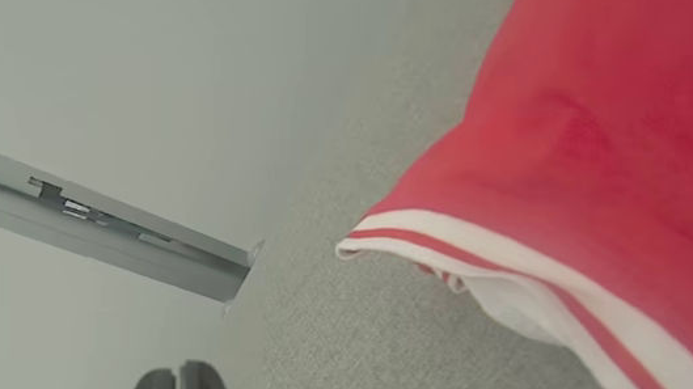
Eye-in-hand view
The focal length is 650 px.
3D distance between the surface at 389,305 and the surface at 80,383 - 570 millimeters
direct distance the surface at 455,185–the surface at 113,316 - 603 millimeters
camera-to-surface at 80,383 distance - 709 millimeters
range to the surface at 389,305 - 278 millimeters
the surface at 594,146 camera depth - 158 millimeters
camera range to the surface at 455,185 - 185 millimeters
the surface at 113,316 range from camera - 697 millimeters
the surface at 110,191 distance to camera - 651 millimeters
